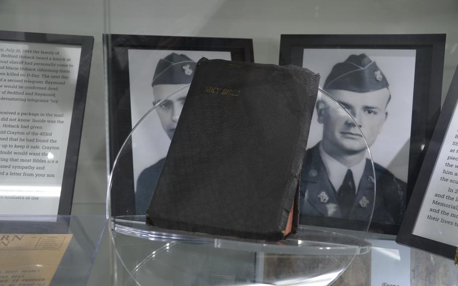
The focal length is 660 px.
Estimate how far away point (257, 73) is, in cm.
62.4
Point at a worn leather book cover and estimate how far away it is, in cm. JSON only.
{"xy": [237, 150], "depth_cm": 57.8}
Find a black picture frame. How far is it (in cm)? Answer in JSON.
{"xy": [421, 91], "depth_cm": 68.5}
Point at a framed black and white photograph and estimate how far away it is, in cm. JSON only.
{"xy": [378, 112], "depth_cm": 69.1}
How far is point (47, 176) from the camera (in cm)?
69.3
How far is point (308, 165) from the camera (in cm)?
64.7
